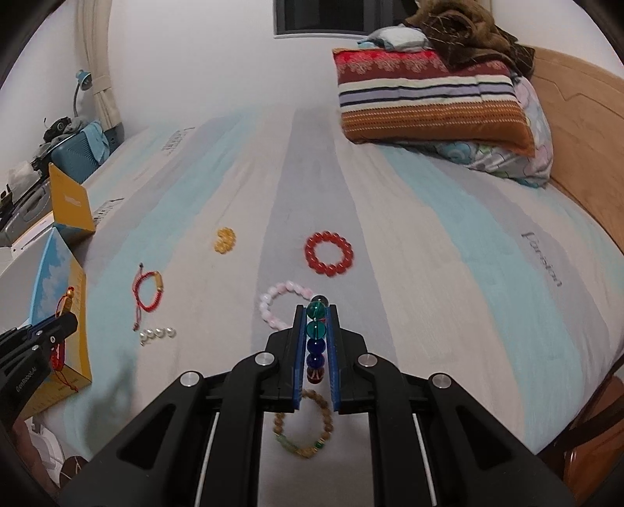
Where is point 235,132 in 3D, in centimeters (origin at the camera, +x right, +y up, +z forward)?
(-33.1, 48.6, 83.1)

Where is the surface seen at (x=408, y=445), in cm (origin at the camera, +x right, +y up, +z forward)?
(2.0, -4.3, 3.8)

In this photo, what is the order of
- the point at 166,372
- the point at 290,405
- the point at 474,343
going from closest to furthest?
the point at 290,405, the point at 166,372, the point at 474,343

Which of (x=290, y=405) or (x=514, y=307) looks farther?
(x=514, y=307)

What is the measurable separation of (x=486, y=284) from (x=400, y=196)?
0.830ft

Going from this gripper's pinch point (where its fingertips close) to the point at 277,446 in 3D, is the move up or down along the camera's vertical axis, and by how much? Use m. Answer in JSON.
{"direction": "down", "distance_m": 0.132}

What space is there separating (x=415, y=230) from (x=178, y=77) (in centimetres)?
130.6

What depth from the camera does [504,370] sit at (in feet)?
0.624

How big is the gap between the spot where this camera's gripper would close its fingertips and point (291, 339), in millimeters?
44

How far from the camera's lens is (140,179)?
61.2 cm

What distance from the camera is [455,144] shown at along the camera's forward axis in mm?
623

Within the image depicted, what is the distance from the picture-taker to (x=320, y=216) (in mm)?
405

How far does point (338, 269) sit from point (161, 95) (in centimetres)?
134.0

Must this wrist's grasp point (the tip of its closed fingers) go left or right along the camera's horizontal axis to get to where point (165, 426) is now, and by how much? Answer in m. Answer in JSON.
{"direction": "left", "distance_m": 0.043}

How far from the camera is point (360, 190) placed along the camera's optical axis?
47.9cm

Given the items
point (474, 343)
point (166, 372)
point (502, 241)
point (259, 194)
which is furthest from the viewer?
point (259, 194)

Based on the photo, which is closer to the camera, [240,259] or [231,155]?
[240,259]

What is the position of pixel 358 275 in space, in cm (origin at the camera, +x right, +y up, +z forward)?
(5.1, -2.7, 30.6)

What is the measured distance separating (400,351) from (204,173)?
62.0cm

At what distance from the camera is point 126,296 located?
265 millimetres

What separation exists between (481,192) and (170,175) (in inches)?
34.16

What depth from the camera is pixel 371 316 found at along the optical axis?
0.261 m

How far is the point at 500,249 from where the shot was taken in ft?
1.077

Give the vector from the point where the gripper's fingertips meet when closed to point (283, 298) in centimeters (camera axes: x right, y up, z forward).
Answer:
(-4.3, -1.6, 15.1)

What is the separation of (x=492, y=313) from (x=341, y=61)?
0.882 m

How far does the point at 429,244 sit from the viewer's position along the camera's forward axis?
346mm

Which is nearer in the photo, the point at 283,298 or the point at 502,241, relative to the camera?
the point at 283,298
